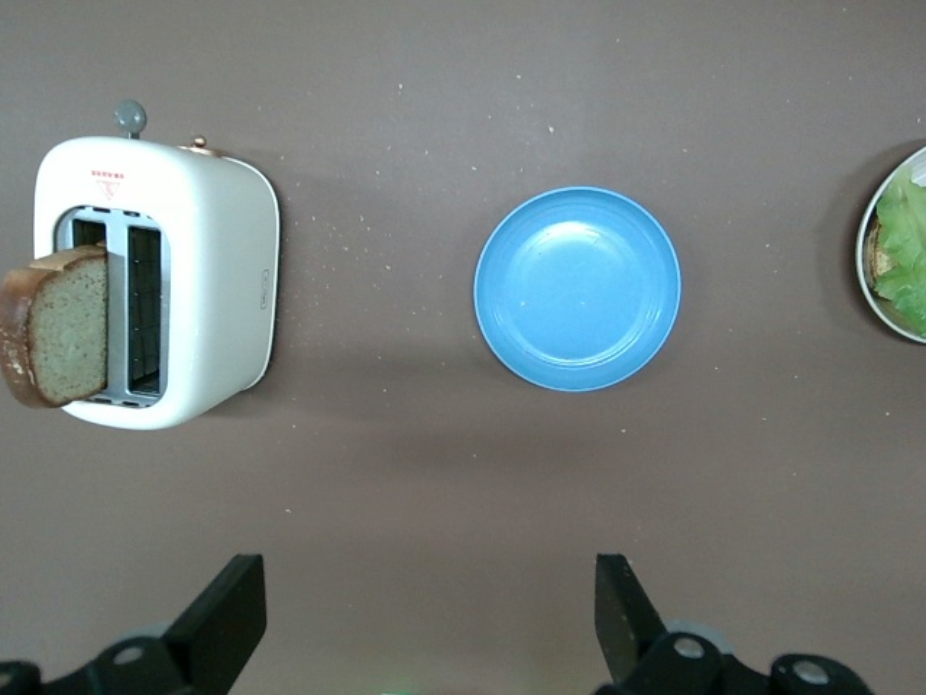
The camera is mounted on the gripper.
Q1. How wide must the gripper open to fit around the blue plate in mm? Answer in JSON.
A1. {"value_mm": 198}

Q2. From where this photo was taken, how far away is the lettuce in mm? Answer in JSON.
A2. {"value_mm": 508}

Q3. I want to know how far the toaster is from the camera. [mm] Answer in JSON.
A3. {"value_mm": 406}

